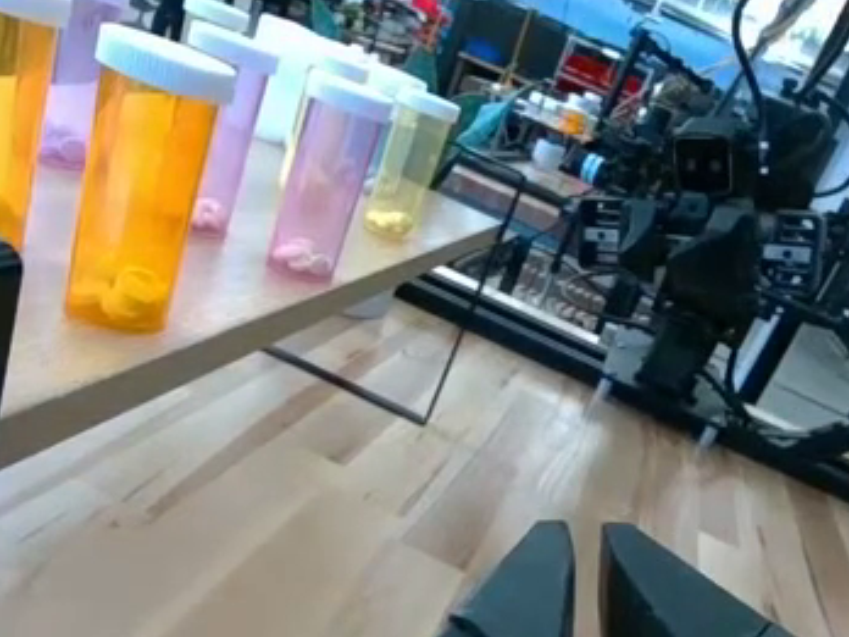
move to the pink bottle near 350,108 in tool frame (cm) = 6.4 left, 6.4 up, 16.0 forward
finger alignment to the white cap near 142,54 (cm) = 8.5 left, 7.1 up
the white cap near 142,54 distance along gripper axis (cm) = 7.1
